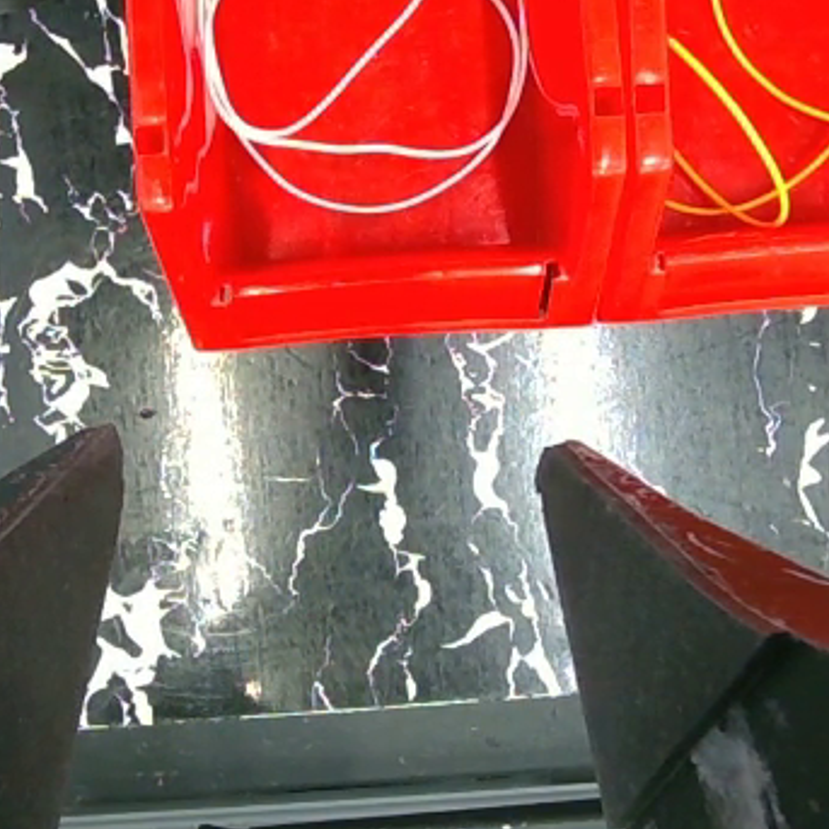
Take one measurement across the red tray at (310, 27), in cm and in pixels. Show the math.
Actual span ~ 11.8 cm
Edge pixels: (131, 51), (616, 20)
Span in the image = sqrt((616 - 131)**2 + (51 - 20)**2) = 486 px
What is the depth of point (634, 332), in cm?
30.7
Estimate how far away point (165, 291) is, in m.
0.312
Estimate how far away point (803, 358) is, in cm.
30.5
